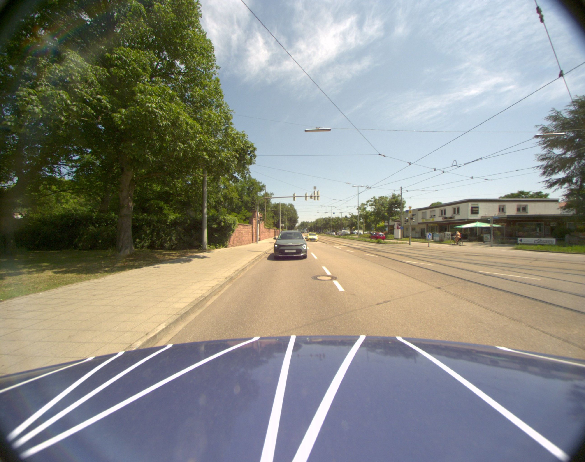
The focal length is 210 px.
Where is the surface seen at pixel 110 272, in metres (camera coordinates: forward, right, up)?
(7.19, -6.41, -1.38)

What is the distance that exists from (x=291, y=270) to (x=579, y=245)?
3032 centimetres

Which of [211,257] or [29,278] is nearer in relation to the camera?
[29,278]

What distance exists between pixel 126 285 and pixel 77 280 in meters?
1.83

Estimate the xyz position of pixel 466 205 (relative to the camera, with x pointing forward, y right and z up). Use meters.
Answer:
(34.17, 28.70, 4.65)

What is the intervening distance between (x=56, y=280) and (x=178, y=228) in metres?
9.07

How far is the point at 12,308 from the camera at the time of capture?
4.01 meters

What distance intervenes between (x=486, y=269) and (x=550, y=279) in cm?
188

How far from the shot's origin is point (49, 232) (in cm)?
1362

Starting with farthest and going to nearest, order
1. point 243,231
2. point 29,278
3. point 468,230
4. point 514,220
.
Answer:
1. point 468,230
2. point 514,220
3. point 243,231
4. point 29,278

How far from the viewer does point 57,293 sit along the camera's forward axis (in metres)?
4.91

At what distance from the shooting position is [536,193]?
4325 cm

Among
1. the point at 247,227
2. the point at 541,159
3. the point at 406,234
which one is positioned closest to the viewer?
the point at 247,227

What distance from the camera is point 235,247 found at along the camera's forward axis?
17.3 metres

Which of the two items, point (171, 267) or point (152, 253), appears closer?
point (171, 267)

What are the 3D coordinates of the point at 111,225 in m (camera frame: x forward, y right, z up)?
(14.87, -13.18, 0.57)

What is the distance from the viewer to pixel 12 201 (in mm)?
10001

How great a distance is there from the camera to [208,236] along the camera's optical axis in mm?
15057

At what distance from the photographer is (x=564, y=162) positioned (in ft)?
75.5

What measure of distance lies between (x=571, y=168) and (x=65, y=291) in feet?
148

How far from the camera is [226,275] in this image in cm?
731

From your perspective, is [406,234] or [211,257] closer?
[211,257]

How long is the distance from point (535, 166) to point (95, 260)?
4268cm
